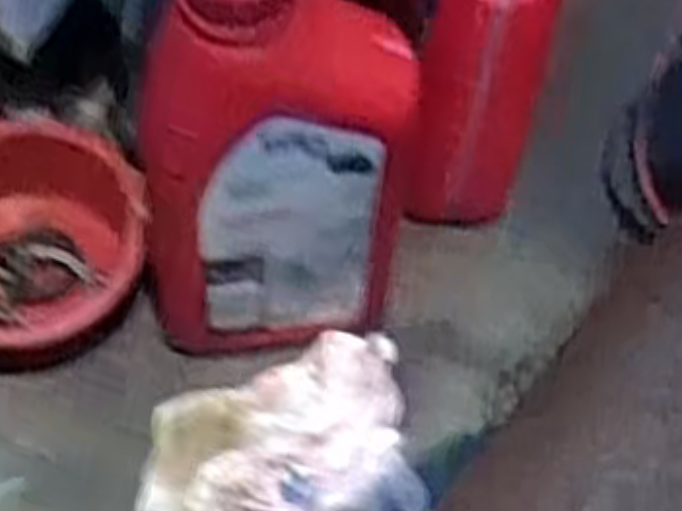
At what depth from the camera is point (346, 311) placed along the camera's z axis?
639 mm

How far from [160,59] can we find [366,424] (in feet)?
0.677

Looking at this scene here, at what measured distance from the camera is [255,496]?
0.595 m

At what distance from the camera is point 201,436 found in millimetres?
609

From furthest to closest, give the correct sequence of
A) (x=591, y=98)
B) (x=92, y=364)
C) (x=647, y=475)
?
1. (x=591, y=98)
2. (x=92, y=364)
3. (x=647, y=475)

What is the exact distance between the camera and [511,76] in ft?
2.251

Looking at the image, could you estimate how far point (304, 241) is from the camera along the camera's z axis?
23.18 inches

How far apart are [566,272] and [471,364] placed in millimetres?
73

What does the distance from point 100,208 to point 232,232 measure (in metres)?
0.139

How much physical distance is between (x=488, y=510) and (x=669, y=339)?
0.045 m

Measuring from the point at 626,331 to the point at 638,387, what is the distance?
16 millimetres

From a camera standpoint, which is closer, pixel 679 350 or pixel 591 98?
pixel 679 350

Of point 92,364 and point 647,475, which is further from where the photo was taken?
point 92,364

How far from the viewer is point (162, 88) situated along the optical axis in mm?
506

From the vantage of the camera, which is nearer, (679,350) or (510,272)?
(679,350)

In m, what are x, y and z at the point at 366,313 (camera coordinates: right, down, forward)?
(0.012, 0.027, 0.643)

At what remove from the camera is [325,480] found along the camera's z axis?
0.595 metres

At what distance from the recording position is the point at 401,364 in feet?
2.143

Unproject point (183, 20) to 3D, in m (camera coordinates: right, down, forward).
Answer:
(-0.054, -0.080, 0.476)

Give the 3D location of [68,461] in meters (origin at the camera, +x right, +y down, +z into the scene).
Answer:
(-0.125, 0.095, 0.624)

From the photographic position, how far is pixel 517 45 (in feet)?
2.101

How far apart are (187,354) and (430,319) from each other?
0.118m

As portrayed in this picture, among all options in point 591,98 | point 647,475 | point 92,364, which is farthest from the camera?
point 591,98
